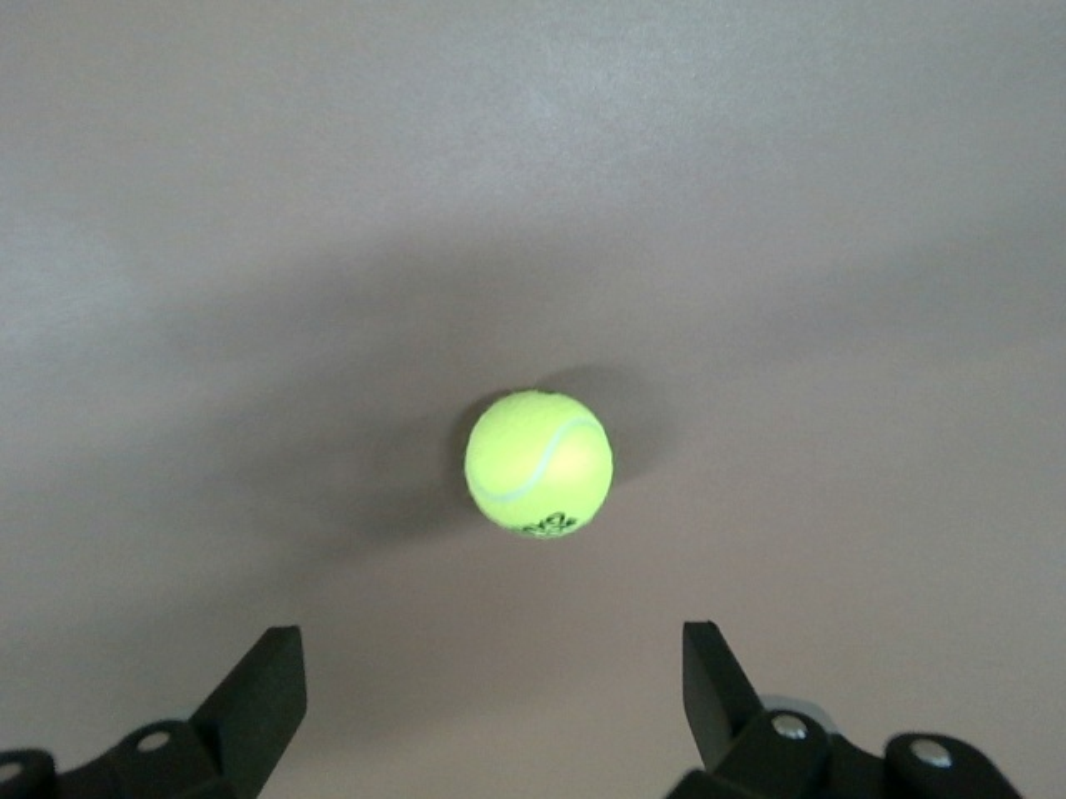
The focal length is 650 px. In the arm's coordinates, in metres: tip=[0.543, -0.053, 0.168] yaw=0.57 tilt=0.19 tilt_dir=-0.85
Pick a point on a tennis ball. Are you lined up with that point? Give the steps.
Tennis ball: at (538, 470)
Going straight down, the gripper lands at: (500, 451)
Gap right in the image ≈ 0.016 m
Gap up in the image ≈ -0.006 m
Image right, in the arm's axes = (cos(yaw), sin(yaw)) = (cos(0.57), sin(0.57)) = (0.842, 0.540)
Image up, in the arm's axes = (-sin(yaw), cos(yaw)) = (-0.540, 0.842)
Move = gap right · image right + gap up · image up = 0.016 · (0.842, 0.540) + (-0.006) · (-0.540, 0.842) = (0.017, 0.004) m
Target = tip + move = (0.543, -0.053) + (0.017, 0.004) = (0.560, -0.049) m
Distance to move = √(0.017² + 0.004²) = 0.017 m
Lined up (within 0.02 m)? 0.017 < 0.02, so yes
